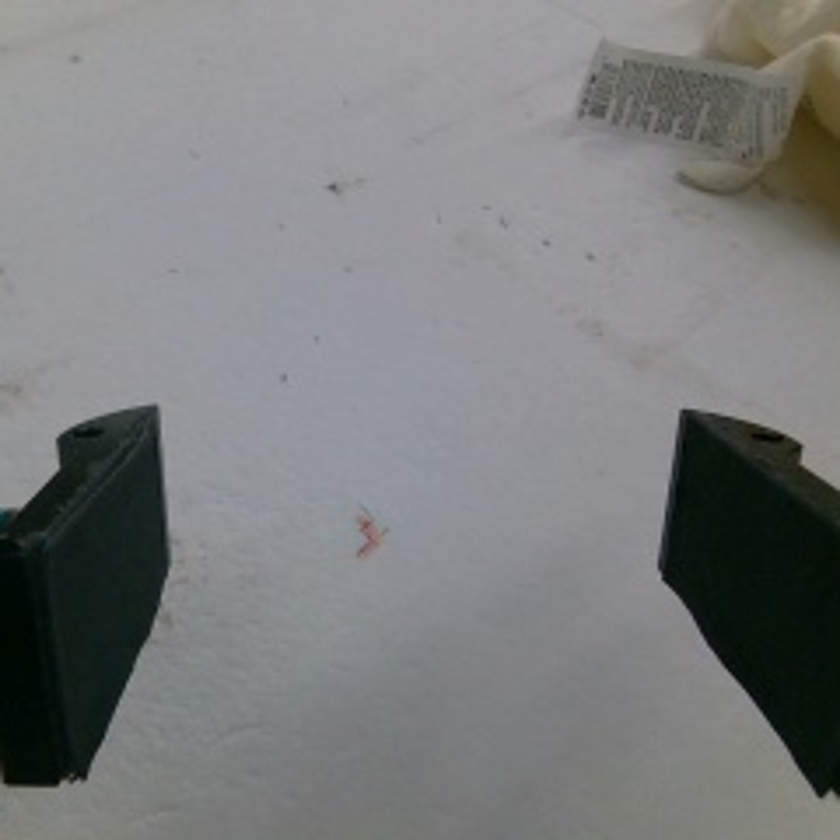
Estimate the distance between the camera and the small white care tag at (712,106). 264 millimeters.
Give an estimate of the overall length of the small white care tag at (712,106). 72 millimeters.
